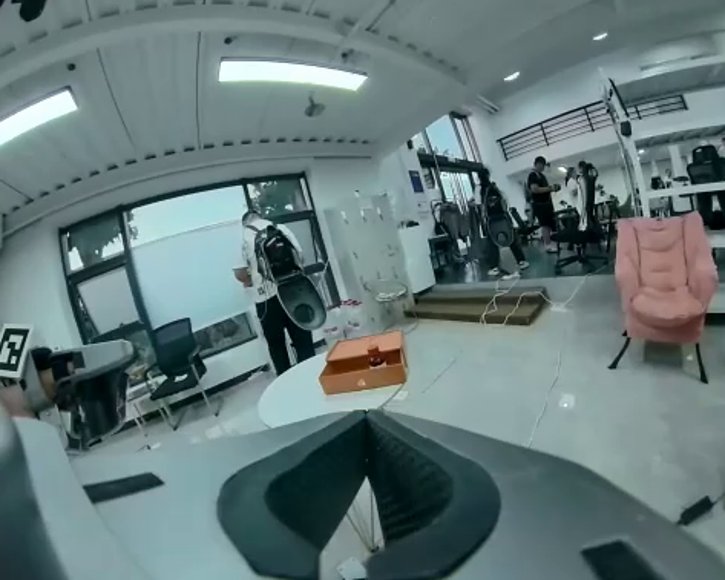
closer to camera (the spot at pixel <336, 177> vs the spot at pixel <439, 264>): the spot at pixel <336, 177>
depth reading for the spot at pixel <466, 333>: 2.33 m
camera depth of the spot at pixel <397, 197>: 4.22 m
the spot at pixel <347, 370> z-depth: 0.72 m
range delta the spot at pixel <460, 341> minus the spot at pixel <475, 408>: 0.96 m
